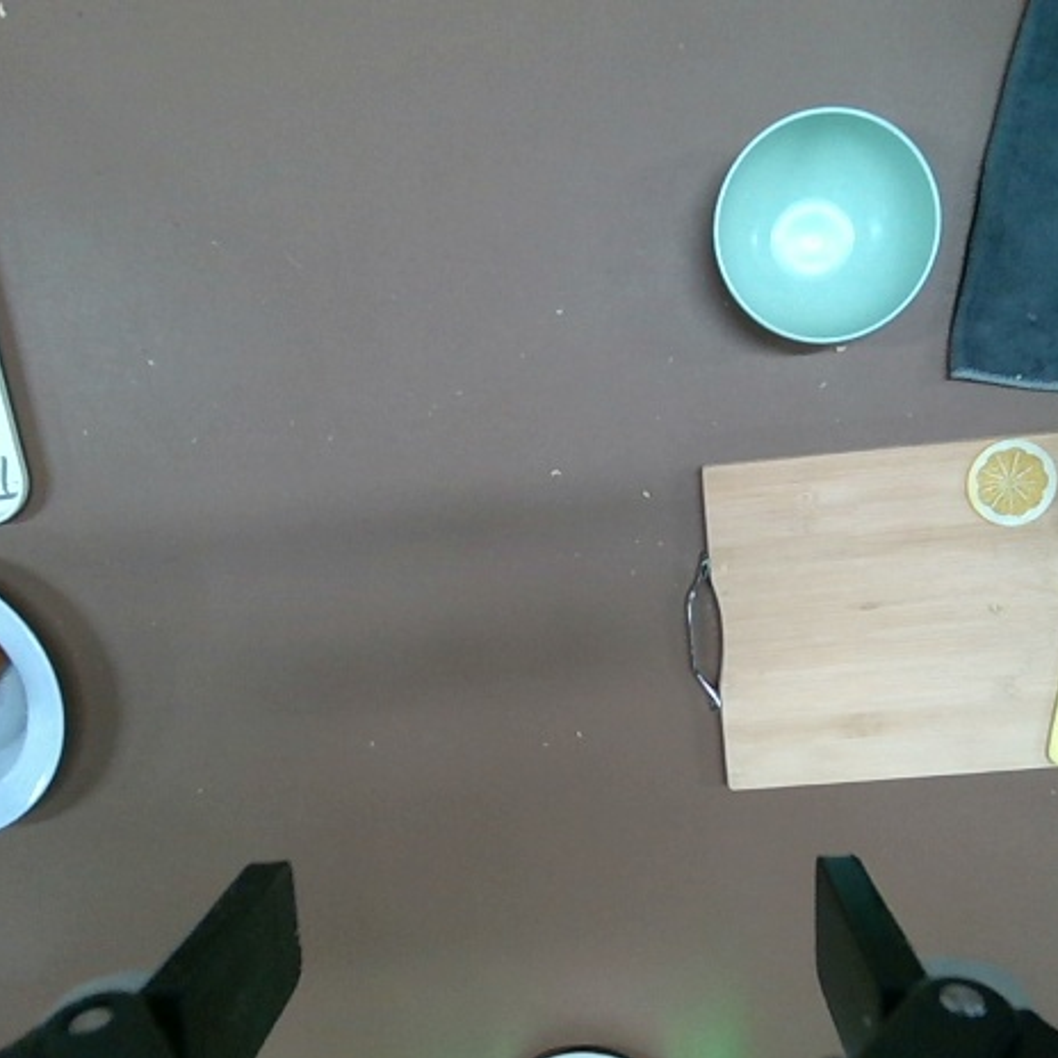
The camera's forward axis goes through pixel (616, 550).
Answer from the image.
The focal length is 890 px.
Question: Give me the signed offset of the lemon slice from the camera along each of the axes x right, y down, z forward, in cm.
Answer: (26.4, -5.2, 58.5)

